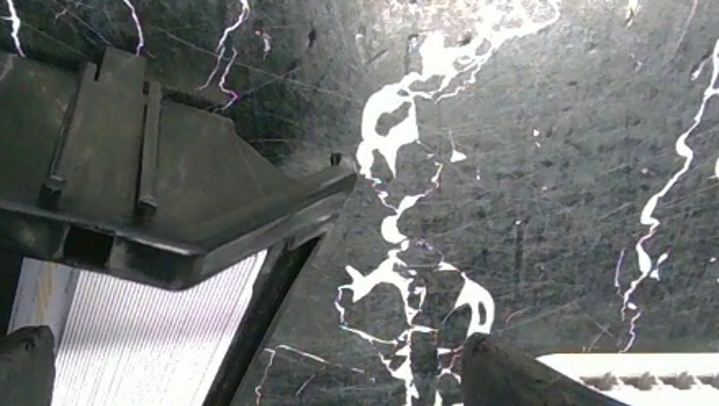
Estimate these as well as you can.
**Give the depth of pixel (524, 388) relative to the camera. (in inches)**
Depth: 4.5 in.

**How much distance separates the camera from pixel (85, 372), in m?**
Approximately 0.148 m.

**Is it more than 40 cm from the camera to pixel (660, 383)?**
no

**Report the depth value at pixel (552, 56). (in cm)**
About 19.3 cm from the camera.

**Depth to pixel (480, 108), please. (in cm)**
The camera is 19.7 cm from pixel (480, 108).

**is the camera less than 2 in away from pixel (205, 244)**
no

